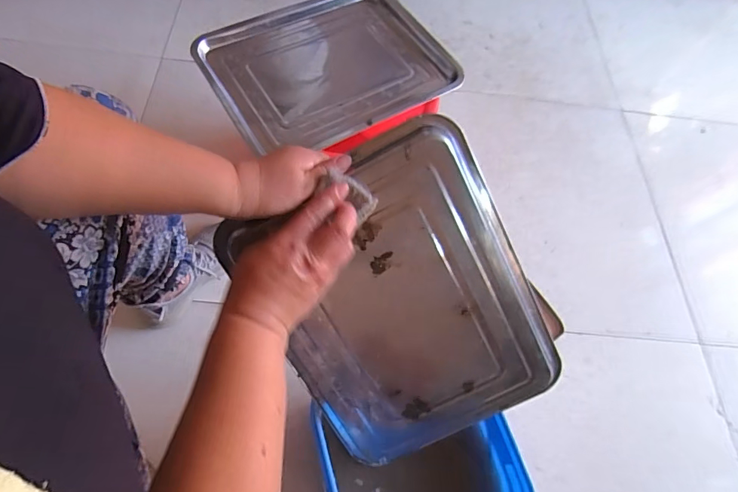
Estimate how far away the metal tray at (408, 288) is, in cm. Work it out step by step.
Opposite edges: (361, 145), (491, 416)
Physical size ≈ 33.8 cm
Apparent size = sqrt((491 - 361)^2 + (416 - 145)^2) = 301 px
Focal length ≈ 440 px
Distance = focal length * physical size / apparent size = 440 * 33.8 / 301 = 49.4 cm
